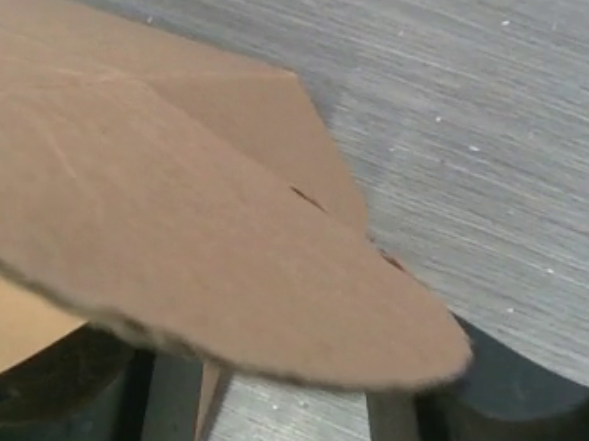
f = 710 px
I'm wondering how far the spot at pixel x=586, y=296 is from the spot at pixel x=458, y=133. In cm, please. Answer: It's about 9.3 cm.
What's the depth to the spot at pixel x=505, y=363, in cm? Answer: About 8.6 cm from the camera.
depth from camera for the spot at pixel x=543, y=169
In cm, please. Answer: 32.6 cm, roughly.
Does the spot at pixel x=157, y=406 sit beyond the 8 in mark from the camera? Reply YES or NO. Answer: NO
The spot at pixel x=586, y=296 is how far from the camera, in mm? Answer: 318 mm from the camera.
